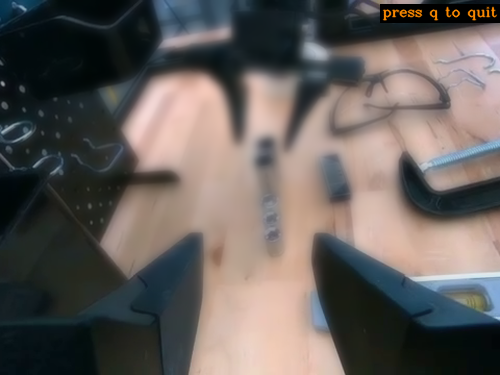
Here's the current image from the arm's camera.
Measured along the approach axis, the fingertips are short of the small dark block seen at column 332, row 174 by twenty-seven centimetres.
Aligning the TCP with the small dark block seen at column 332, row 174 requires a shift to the right.
